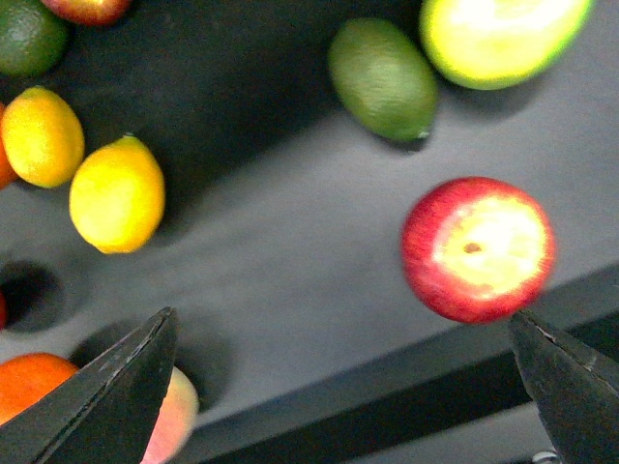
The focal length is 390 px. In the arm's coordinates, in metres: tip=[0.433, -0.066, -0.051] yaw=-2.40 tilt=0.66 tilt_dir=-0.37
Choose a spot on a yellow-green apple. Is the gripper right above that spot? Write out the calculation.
Yellow-green apple: at (504, 29)
Spot straight below the gripper: (402, 285)
Error right in the picture ≈ 0.055 m
Error up in the picture ≈ 0.129 m
Picture right, in the arm's axes = (cos(yaw), sin(yaw)) = (cos(-2.40), sin(-2.40)) = (-0.737, -0.675)
Picture up, in the arm's axes = (-sin(yaw), cos(yaw)) = (0.675, -0.737)
Move = error right * picture right + error up * picture up = 0.055 * (-0.737, -0.675) + 0.129 * (0.675, -0.737) = (0.047, -0.132) m
New position = tip + move = (0.433, -0.066) + (0.047, -0.132) = (0.480, -0.198) m
Length of the move = sqrt(0.047^2 + (-0.132)^2) = 0.140 m
Lined up (within 0.02 m)? 0.140 >= 0.02, so no
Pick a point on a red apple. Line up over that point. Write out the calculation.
Red apple: at (477, 248)
Spot straight below the gripper: (402, 285)
Error right in the picture ≈ 0.042 m
Error up in the picture ≈ 0.022 m
Picture right, in the arm's axes = (cos(yaw), sin(yaw)) = (cos(-2.40), sin(-2.40)) = (-0.737, -0.675)
Picture up, in the arm's axes = (-sin(yaw), cos(yaw)) = (0.675, -0.737)
Move = error right * picture right + error up * picture up = 0.042 * (-0.737, -0.675) + 0.022 * (0.675, -0.737) = (-0.016, -0.045) m
New position = tip + move = (0.433, -0.066) + (-0.016, -0.045) = (0.417, -0.111) m
Length of the move = sqrt((-0.016)^2 + (-0.045)^2) = 0.048 m
Lined up already (within 0.02 m)? 0.048 >= 0.02, so no
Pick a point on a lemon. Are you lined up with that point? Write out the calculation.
Lemon: at (117, 194)
Spot straight below the gripper: (402, 285)
Error right in the picture ≈ -0.193 m
Error up in the picture ≈ 0.060 m
Picture right, in the arm's axes = (cos(yaw), sin(yaw)) = (cos(-2.40), sin(-2.40)) = (-0.737, -0.675)
Picture up, in the arm's axes = (-sin(yaw), cos(yaw)) = (0.675, -0.737)
Move = error right * picture right + error up * picture up = -0.193 * (-0.737, -0.675) + 0.060 * (0.675, -0.737) = (0.183, 0.086) m
New position = tip + move = (0.433, -0.066) + (0.183, 0.086) = (0.616, 0.020) m
Length of the move = sqrt(0.183^2 + 0.086^2) = 0.202 m
Lined up (within 0.02 m)? 0.202 >= 0.02, so no
